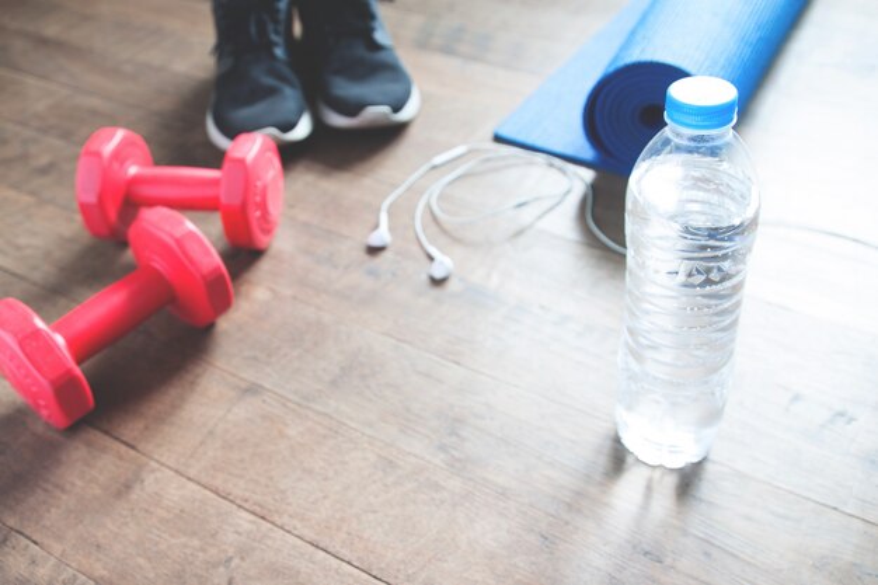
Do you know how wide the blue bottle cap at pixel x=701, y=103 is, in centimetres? 3.5
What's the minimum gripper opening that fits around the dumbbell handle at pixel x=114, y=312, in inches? 1.2
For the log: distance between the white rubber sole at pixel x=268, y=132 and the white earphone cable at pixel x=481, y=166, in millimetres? 154
